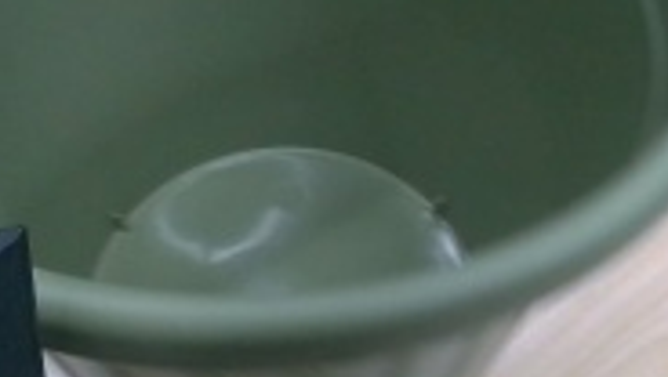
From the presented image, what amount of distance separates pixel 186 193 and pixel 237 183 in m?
0.021

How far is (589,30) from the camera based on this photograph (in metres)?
0.228

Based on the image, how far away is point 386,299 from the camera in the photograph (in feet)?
0.415

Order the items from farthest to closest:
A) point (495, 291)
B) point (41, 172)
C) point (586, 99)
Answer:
point (41, 172)
point (586, 99)
point (495, 291)

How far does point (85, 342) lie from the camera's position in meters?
0.111

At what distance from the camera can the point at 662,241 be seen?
35.8cm

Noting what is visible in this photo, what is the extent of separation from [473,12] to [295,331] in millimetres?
176

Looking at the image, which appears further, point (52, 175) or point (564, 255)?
point (52, 175)

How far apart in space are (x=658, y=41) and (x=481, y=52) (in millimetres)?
83

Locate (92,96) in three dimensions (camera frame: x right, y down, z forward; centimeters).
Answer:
(-8.7, -3.3, 28.7)

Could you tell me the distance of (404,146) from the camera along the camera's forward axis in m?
0.318

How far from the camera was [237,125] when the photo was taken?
0.325m

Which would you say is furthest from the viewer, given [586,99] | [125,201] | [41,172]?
[125,201]

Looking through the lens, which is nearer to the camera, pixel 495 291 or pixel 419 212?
pixel 495 291

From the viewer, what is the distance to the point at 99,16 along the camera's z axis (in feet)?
0.909

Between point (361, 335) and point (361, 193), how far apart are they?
0.202m

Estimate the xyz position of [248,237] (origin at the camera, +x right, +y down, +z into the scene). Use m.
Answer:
(-0.034, 0.020, 0.317)

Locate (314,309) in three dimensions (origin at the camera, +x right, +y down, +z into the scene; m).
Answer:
(-0.003, 0.019, 0.126)

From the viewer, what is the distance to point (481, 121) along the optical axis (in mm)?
284

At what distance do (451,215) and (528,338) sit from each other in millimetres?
65

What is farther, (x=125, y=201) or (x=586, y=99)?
(x=125, y=201)

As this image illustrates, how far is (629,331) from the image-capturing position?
13.04 inches

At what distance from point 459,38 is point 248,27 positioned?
0.081m
